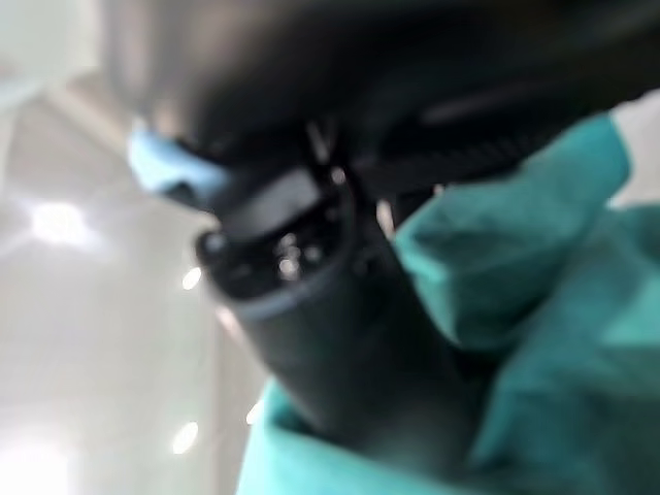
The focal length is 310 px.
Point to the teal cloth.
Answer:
(547,308)

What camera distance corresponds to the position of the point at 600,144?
8.2 cm

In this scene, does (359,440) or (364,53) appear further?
(359,440)

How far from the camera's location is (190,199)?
0.204 ft

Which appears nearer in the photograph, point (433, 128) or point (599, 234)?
point (433, 128)

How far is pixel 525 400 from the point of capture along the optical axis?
74 mm

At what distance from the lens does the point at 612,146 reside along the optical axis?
8.2 centimetres

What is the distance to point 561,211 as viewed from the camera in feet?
0.28

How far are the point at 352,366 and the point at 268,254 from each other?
0.096 feet

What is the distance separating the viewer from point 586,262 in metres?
0.08

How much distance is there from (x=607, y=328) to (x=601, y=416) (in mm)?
20

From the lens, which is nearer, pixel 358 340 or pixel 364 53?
pixel 364 53

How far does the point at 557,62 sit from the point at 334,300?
5.1 cm

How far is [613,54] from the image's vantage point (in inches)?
1.78

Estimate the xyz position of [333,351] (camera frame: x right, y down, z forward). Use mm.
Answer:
(1, 19, 64)

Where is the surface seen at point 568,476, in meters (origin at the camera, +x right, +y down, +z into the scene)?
(0.053, 0.048, 0.068)

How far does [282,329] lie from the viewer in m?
0.06

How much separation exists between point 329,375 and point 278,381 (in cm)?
1.3
